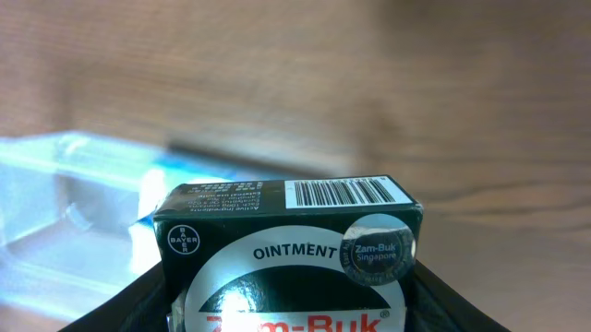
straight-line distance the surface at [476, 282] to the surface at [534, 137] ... 14.4cm
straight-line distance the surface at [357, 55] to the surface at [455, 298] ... 22.2cm
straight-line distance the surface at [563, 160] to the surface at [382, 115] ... 15.4cm
